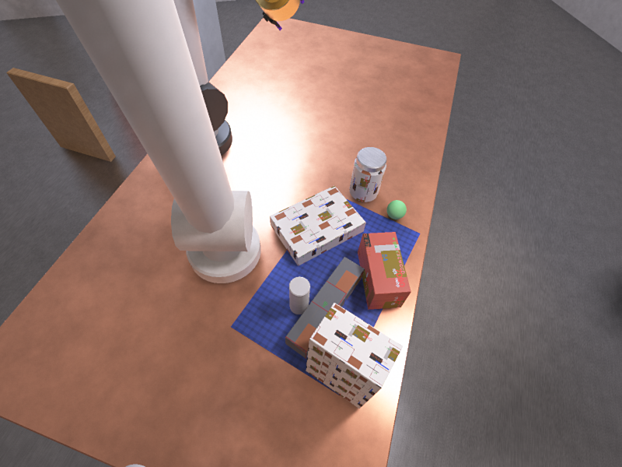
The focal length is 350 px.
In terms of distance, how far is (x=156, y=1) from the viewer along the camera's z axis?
269 mm

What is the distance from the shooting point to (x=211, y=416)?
0.554 m

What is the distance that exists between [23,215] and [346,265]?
6.334 ft

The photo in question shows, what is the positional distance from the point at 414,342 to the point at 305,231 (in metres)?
1.052

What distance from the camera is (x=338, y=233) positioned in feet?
2.328

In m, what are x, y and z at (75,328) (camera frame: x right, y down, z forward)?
(-0.416, 0.168, 0.622)

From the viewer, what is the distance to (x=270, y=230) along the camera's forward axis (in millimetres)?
752

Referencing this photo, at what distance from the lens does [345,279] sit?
649 millimetres

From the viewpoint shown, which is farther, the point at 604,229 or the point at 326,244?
the point at 604,229

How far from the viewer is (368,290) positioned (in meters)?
0.643

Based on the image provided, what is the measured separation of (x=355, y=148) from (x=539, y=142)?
1.969m

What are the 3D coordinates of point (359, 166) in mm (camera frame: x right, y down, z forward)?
(100, -137, 727)

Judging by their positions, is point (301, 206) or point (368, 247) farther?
point (301, 206)

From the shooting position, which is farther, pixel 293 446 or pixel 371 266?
pixel 371 266

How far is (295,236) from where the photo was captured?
703mm

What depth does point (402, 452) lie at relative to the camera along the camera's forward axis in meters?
1.301

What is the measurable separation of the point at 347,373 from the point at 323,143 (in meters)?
0.609

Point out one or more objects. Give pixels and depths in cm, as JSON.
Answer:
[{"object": "box", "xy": [351, 356], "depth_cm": 43.8}, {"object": "jar", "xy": [368, 173], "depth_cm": 72.5}]
